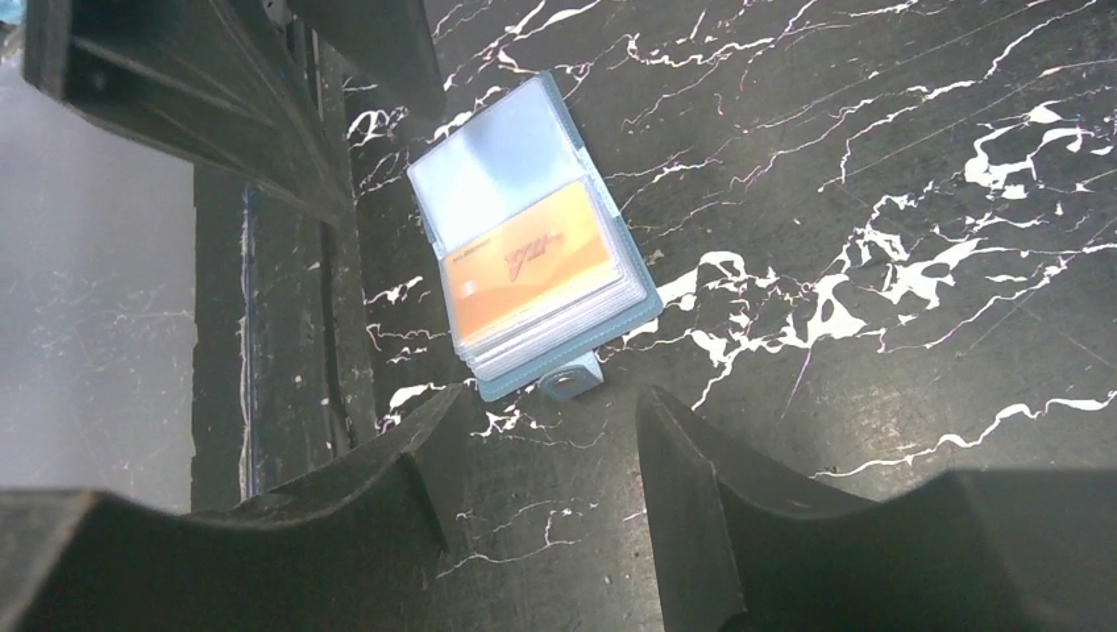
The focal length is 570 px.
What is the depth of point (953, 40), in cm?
24.6
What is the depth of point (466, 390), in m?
0.304
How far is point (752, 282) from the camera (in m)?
0.256
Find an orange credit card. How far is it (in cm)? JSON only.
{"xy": [540, 257], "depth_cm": 28.1}
